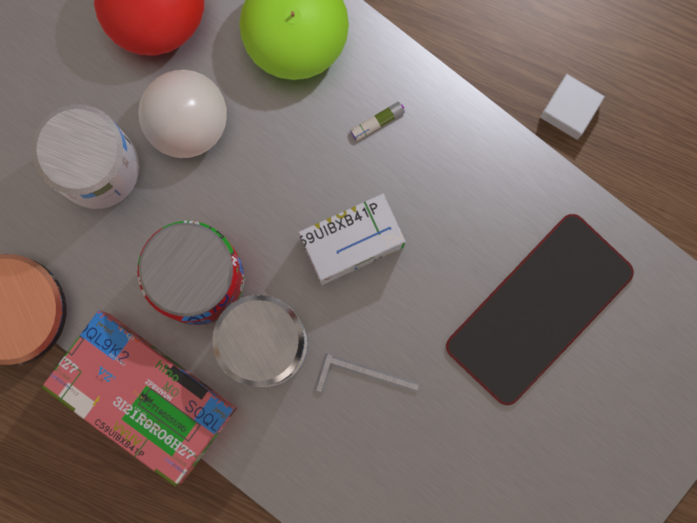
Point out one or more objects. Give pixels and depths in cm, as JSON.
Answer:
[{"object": "can", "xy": [260, 341], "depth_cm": 144.5}, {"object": "box", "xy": [139, 397], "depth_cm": 149.0}]

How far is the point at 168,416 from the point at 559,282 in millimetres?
321

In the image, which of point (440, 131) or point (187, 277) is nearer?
point (187, 277)

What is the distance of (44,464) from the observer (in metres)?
1.563

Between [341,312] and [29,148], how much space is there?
27.6 cm

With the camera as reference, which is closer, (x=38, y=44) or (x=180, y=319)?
(x=180, y=319)

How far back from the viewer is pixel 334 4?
151.9 cm

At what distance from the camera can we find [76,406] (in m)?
1.489

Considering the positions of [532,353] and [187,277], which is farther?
[532,353]

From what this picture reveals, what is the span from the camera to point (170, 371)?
4.892 ft

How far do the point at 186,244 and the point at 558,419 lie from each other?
32.9 cm

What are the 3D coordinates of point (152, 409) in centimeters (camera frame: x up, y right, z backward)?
(-10.9, -14.5, -148.9)

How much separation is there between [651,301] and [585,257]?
6.2 centimetres

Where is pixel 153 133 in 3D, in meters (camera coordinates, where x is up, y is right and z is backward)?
(0.096, -0.147, -1.523)

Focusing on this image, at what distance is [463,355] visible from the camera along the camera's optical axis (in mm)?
1558

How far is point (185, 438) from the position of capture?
58.58 inches

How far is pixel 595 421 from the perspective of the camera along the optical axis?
1.563 m

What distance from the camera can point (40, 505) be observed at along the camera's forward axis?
156.1 centimetres
